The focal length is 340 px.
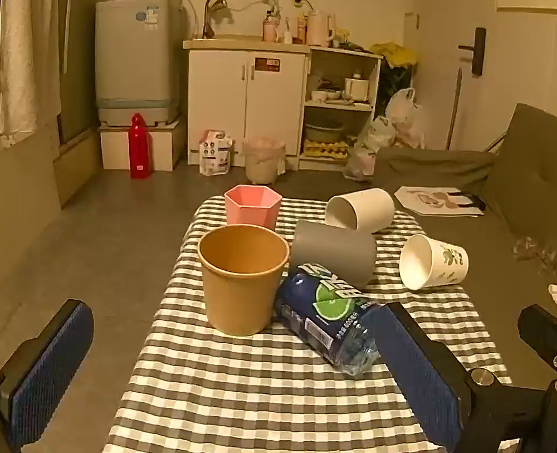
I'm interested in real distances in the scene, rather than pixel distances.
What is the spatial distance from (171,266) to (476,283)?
102.3cm

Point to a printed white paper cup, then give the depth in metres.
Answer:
[433,261], 0.394 metres

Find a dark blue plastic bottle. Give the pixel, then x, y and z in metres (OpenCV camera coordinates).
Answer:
[329,321], at (0.047, 0.085, 0.296)

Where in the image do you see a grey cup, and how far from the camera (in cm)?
[335,252], 39.8 cm

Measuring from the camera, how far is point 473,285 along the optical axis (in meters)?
0.774

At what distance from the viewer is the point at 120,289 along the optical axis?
1.079m

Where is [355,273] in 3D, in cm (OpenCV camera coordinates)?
(9.2, 5.6, 40.0)

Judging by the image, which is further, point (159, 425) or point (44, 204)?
point (44, 204)

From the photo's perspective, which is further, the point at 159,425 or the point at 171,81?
the point at 171,81

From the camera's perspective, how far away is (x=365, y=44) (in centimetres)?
218.9

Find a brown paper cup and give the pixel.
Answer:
[243,286]

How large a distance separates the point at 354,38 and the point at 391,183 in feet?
4.839

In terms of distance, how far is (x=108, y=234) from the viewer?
135.2 centimetres

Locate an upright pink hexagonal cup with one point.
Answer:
(252, 205)

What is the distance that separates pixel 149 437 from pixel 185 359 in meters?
0.090

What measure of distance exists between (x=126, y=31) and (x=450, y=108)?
1.903m

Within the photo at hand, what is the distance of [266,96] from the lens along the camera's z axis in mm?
1965

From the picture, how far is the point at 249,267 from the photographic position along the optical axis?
0.374m

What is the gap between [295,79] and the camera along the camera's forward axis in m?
1.930

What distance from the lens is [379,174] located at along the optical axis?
128.7 cm

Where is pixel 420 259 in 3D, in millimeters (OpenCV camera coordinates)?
(193, 46, 435)

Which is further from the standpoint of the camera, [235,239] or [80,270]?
[80,270]

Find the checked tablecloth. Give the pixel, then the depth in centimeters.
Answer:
[273, 427], 24.9 centimeters
